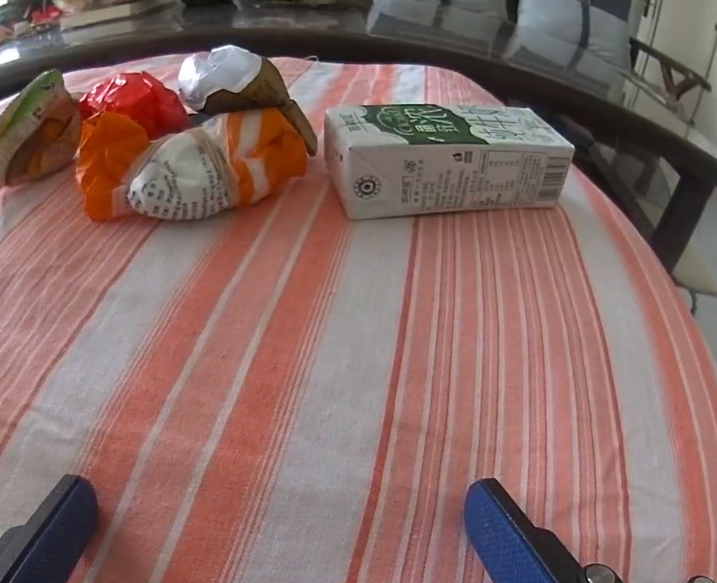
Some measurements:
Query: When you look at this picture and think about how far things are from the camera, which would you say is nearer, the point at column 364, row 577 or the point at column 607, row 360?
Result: the point at column 364, row 577
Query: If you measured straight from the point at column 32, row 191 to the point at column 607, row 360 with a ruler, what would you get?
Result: about 297 millimeters
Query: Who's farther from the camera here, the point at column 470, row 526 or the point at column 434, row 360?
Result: the point at column 434, row 360
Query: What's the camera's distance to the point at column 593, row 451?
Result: about 119 millimeters
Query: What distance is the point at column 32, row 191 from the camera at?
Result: about 195 millimeters
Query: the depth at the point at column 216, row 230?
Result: about 179 millimeters
